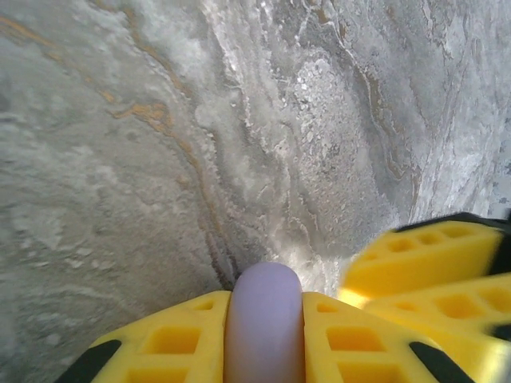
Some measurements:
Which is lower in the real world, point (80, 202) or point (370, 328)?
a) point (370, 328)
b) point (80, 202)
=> b) point (80, 202)
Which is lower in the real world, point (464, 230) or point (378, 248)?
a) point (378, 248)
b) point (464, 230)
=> a) point (378, 248)
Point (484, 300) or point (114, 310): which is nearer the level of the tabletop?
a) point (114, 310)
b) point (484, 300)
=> a) point (114, 310)
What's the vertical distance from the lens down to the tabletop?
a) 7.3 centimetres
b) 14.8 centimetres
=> a) 7.3 centimetres
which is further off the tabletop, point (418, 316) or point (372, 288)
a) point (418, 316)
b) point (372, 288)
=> a) point (418, 316)
